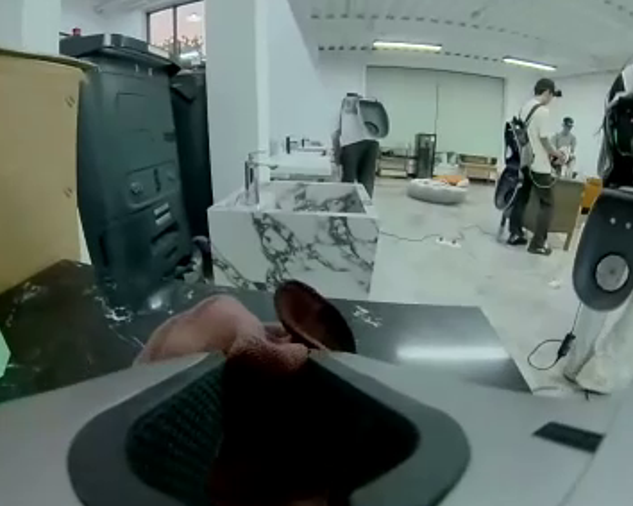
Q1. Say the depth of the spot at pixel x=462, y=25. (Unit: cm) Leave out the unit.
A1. 337

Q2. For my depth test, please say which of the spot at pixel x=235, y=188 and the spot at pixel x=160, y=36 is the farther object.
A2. spot at pixel x=160, y=36

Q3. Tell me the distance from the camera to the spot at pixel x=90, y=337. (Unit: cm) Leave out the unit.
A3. 18

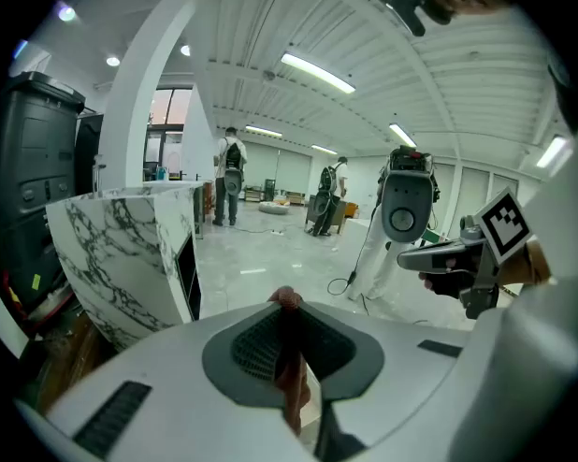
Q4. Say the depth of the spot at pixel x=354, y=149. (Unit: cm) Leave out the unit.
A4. 491

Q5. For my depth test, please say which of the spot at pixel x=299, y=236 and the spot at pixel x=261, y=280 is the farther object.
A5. spot at pixel x=299, y=236

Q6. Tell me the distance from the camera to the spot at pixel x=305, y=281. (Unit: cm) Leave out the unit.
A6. 136

